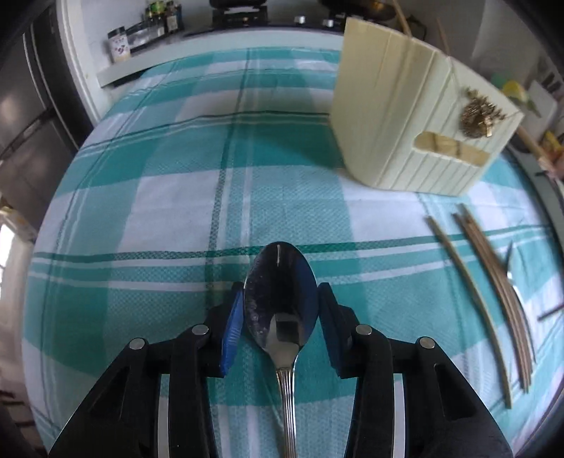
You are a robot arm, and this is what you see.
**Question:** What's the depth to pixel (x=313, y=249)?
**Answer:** 0.143 metres

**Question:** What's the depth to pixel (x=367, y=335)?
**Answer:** 0.073 metres

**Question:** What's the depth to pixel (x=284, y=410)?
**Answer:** 0.084 metres

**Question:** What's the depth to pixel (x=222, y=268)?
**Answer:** 0.134 metres

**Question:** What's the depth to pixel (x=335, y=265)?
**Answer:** 0.138 metres

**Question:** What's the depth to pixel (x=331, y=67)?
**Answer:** 0.336 metres

